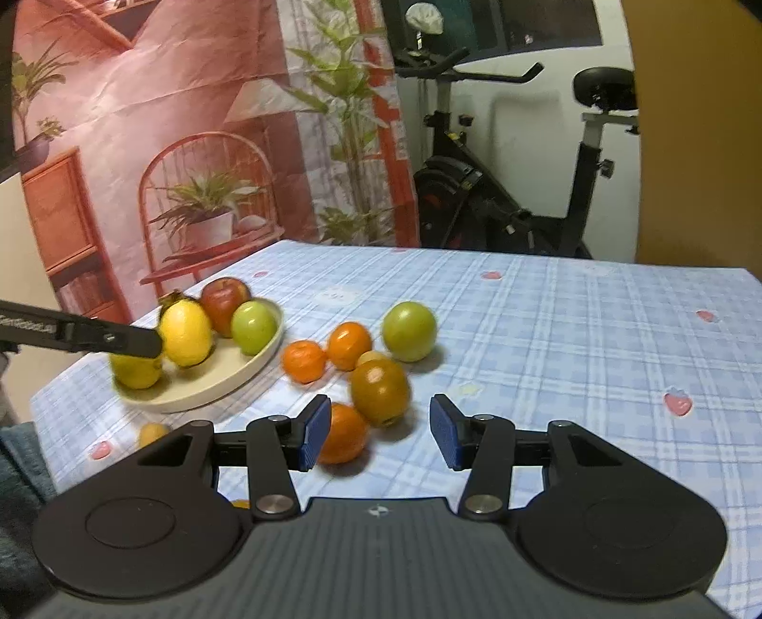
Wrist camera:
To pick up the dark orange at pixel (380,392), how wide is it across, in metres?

around 0.038m

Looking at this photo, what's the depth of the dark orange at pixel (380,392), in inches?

around 8.5in

